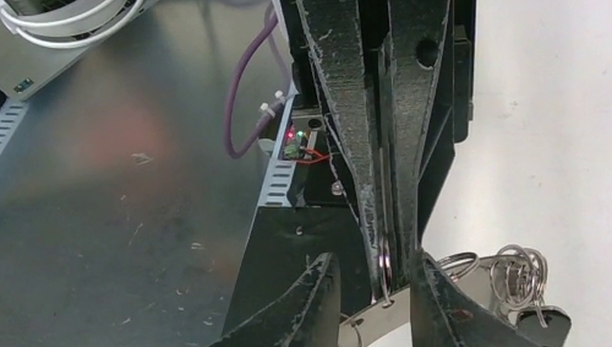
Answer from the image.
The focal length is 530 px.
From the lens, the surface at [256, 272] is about forty-nine centimetres away.
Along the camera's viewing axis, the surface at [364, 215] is eighteen centimetres out.
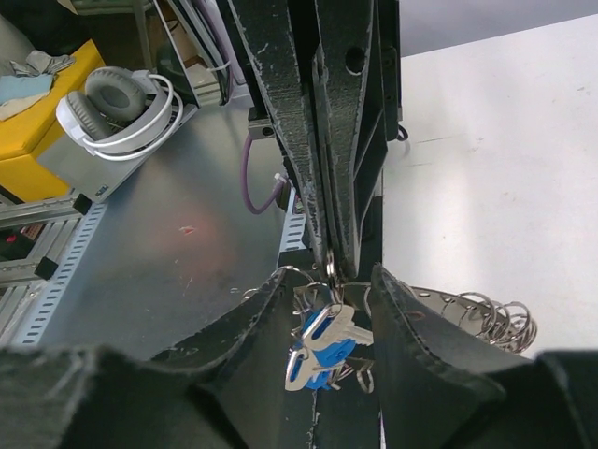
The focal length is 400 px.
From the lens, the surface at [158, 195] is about sixty-six centimetres away.
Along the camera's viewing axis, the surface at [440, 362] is six centimetres out.
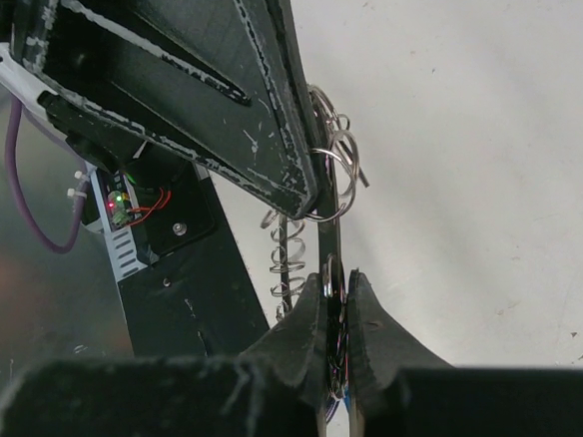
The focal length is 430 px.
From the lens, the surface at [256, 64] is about twelve centimetres away.
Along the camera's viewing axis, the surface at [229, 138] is thirteen centimetres out.
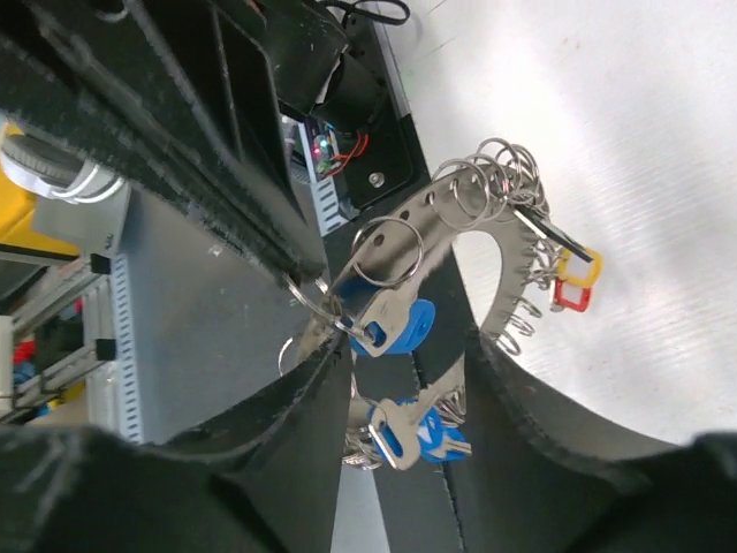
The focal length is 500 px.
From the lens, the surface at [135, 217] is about seventy centimetres away.
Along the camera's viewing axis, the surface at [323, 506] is ten centimetres out.
